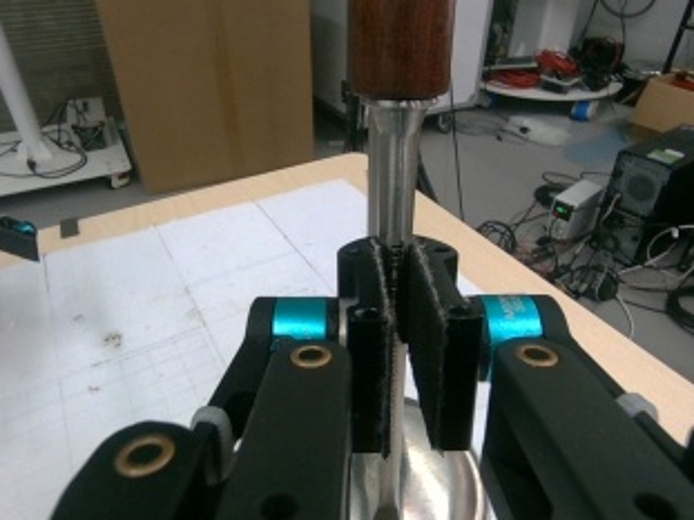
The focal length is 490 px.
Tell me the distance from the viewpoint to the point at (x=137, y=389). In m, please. 0.388 metres
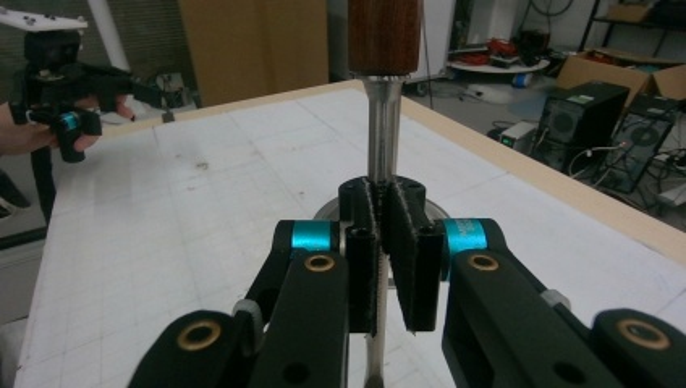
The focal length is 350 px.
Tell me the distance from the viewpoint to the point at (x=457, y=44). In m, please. 2.870 metres
